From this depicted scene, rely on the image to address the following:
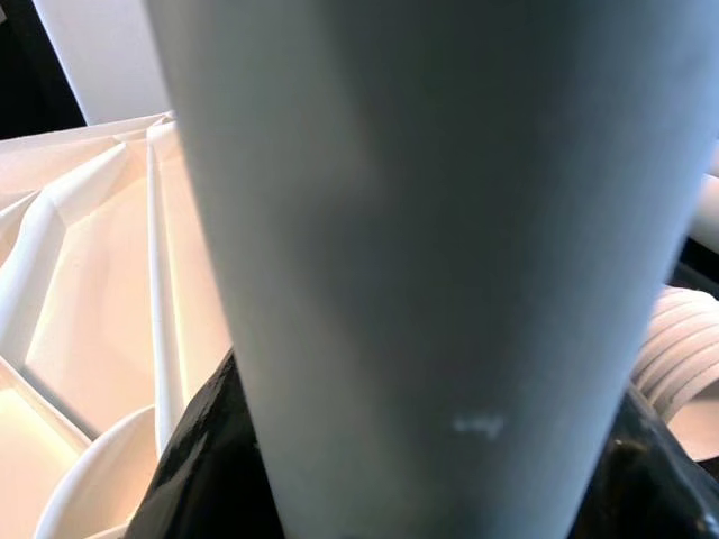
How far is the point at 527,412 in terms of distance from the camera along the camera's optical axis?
56 mm

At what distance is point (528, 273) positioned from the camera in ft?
0.16

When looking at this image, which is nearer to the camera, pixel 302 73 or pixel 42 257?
pixel 302 73

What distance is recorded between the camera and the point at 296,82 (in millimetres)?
63

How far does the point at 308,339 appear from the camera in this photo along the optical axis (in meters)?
0.05

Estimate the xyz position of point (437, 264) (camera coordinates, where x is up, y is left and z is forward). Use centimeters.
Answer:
(0.0, -0.8, 4.8)

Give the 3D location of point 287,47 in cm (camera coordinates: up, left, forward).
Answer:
(3.1, 1.1, 6.4)

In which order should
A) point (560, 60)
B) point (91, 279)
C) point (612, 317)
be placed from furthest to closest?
point (91, 279) → point (612, 317) → point (560, 60)

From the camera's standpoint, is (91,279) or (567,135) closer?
(567,135)

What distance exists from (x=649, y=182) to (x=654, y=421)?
0.04m

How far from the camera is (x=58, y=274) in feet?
0.82

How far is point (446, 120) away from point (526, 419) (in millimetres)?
38

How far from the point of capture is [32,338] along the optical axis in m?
0.20

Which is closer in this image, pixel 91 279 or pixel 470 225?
pixel 470 225

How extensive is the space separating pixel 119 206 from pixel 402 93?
33.5cm

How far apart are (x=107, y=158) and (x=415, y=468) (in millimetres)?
384

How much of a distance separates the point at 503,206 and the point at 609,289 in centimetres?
2.3

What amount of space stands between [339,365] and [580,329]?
29mm

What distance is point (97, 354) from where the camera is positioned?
0.19 m

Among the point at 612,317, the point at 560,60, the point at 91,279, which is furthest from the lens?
the point at 91,279

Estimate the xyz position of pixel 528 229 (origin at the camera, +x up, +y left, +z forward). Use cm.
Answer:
(0.4, -1.7, 4.6)

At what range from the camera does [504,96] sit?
0.04m

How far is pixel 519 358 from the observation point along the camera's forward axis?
5.3 cm
